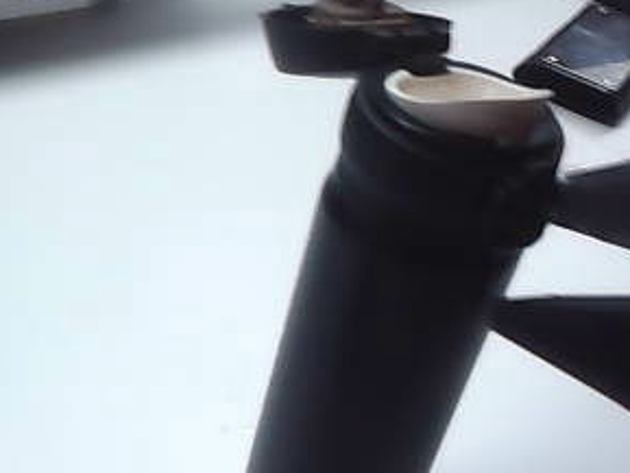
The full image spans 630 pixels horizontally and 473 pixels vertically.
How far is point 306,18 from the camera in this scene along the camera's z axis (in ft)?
1.012

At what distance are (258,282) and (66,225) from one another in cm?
11.1

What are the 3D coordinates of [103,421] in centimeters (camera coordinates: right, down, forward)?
(-9.3, 8.1, 42.5)

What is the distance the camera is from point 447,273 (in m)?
0.281

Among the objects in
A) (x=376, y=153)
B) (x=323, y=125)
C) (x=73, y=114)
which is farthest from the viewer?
(x=323, y=125)

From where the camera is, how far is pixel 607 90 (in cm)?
77.1

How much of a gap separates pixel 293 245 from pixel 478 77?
28.6 centimetres

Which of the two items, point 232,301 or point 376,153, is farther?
point 232,301

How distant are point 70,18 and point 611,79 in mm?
414

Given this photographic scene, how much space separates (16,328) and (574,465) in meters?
0.269

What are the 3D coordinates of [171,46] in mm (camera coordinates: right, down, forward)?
(-108, -142, 738)

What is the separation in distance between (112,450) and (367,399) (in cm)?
15.1

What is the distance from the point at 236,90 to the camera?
0.703 m

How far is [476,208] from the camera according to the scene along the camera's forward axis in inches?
10.64

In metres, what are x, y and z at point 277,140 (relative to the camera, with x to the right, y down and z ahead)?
(-0.025, -0.064, 0.657)

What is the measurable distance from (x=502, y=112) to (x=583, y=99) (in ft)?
1.761

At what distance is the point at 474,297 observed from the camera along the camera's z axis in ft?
0.952

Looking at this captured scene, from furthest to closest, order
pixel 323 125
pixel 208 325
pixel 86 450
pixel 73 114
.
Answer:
pixel 323 125
pixel 73 114
pixel 208 325
pixel 86 450

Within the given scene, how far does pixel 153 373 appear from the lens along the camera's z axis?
0.456 metres

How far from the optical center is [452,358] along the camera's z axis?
1.003ft

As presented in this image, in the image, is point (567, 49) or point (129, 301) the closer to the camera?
point (129, 301)

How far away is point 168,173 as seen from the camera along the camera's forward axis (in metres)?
0.598

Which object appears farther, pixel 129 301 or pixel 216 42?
pixel 216 42
